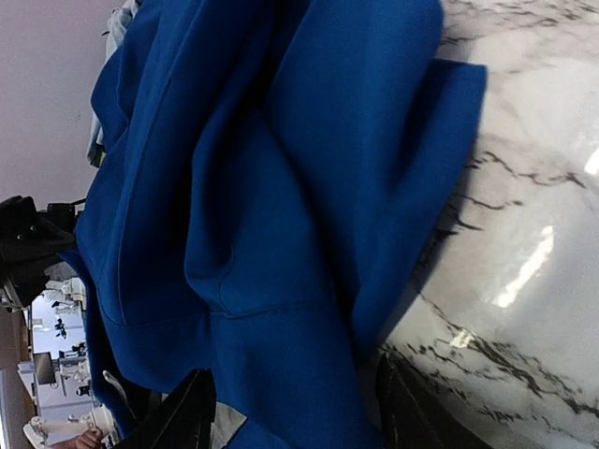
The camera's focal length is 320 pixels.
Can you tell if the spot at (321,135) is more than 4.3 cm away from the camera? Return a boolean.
True
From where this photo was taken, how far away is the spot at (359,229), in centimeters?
9.2 cm
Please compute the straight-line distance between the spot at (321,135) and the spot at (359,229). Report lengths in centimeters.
3.4 cm
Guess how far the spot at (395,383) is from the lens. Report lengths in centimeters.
8.5 cm
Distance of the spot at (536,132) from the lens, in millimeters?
61 mm
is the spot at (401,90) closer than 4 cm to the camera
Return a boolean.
False
